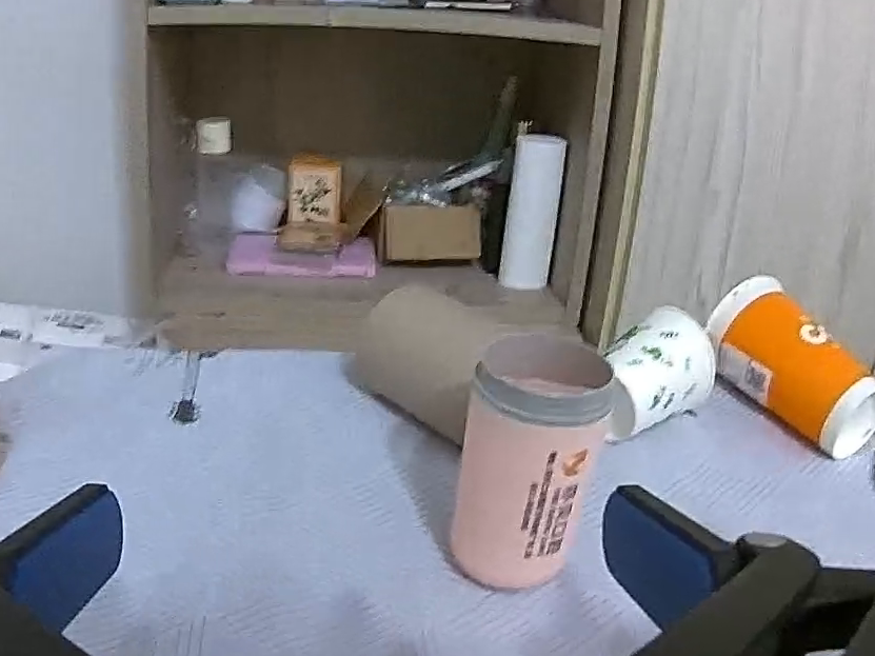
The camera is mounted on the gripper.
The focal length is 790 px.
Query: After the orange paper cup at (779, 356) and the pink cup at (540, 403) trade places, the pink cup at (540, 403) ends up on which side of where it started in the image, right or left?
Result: right
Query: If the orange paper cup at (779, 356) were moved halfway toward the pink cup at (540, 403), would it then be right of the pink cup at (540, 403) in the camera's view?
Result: yes
